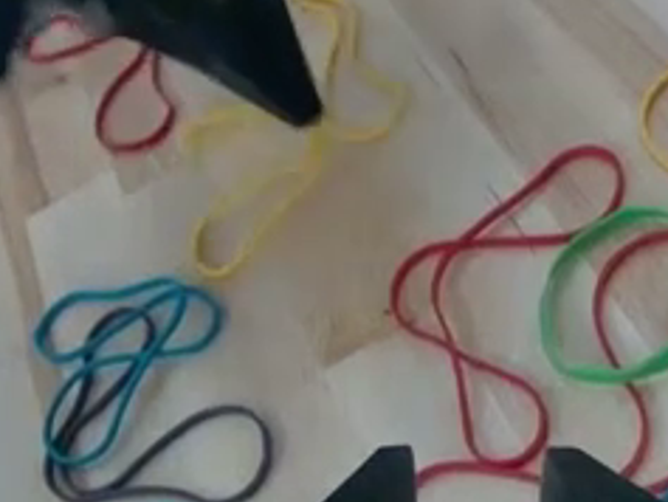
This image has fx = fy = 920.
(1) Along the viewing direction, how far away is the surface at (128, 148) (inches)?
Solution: Maybe 15.5 in.
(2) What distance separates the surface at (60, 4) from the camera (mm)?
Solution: Looks like 285 mm.
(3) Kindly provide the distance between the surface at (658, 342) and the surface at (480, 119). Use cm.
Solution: That's roughly 11.1 cm.
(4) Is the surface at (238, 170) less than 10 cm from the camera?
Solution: Nope.
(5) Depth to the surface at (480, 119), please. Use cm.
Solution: Depth: 33.0 cm.
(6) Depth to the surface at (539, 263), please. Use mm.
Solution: It's about 286 mm away.
